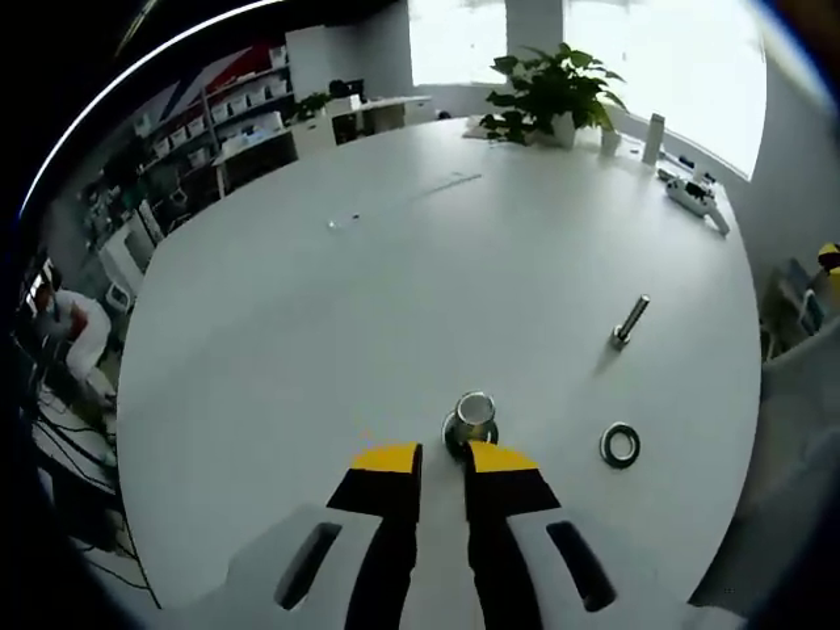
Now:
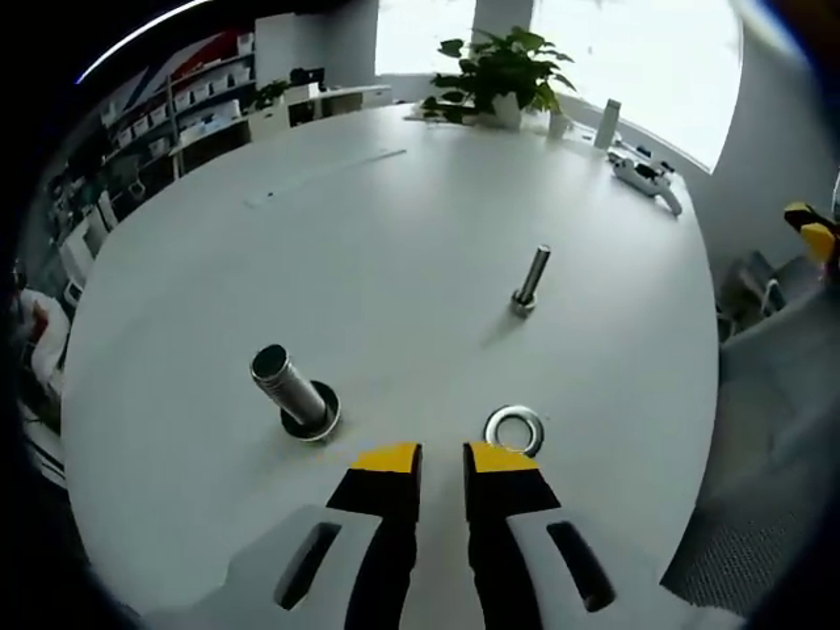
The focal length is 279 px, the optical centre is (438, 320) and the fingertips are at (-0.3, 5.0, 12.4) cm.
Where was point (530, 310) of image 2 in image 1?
[626, 343]
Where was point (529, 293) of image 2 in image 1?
[627, 330]
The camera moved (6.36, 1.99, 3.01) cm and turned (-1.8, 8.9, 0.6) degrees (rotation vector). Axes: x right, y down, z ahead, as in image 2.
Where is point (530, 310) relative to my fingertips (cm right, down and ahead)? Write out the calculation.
Match in image 1: (626, 343)
Lens distortion: too large to triangulate
Estimated depth ≈ 20.0 cm
Right of the camera ≈ 6.9 cm
Down from the camera ≈ -0.8 cm
Offset = (right, down, depth) - fingertips = (6.9, -0.8, 20.0) - (-0.3, 5.0, 12.4) = (7.2, -5.8, 7.6) cm
Would closing now pinch that exact spot? no
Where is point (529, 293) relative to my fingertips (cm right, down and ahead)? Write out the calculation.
Match in image 1: (627, 330)
Lens distortion: too large to triangulate
Estimated depth ≈ 19.0 cm
Right of the camera ≈ 6.5 cm
Down from the camera ≈ -2.0 cm
Offset = (right, down, depth) - fingertips = (6.5, -2.0, 19.0) - (-0.3, 5.0, 12.4) = (6.8, -7.0, 6.6) cm
Would closing now pinch that exact spot? no
